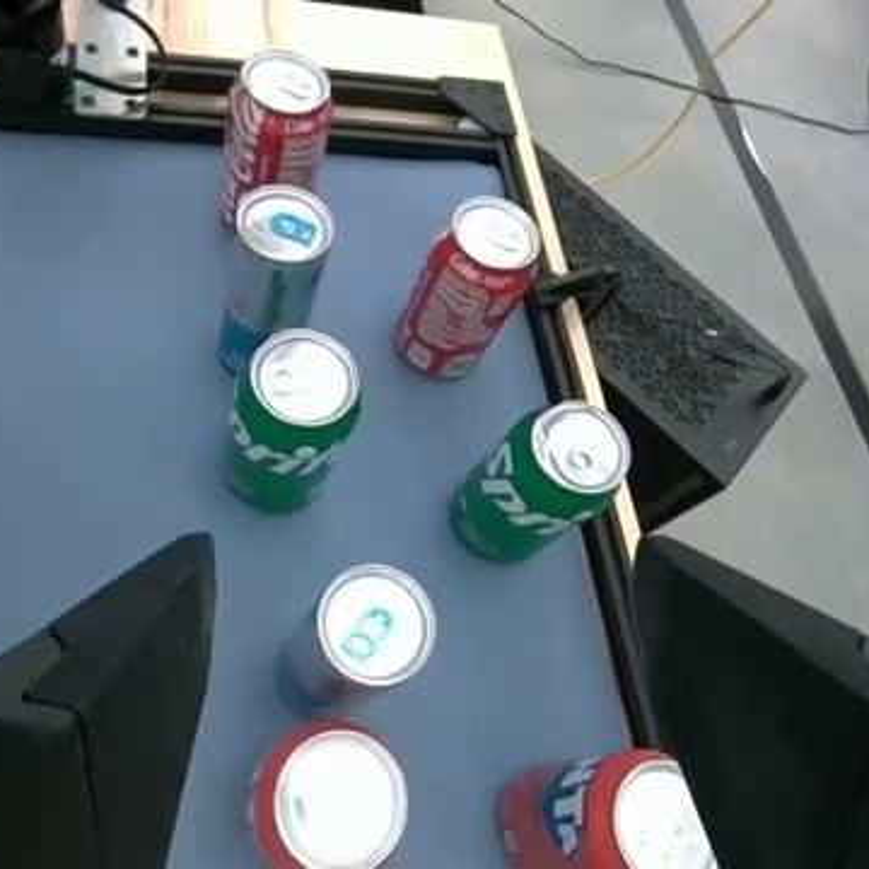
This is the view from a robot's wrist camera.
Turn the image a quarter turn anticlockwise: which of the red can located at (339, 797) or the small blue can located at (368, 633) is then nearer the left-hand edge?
The small blue can
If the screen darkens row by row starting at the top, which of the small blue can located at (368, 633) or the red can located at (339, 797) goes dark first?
The small blue can
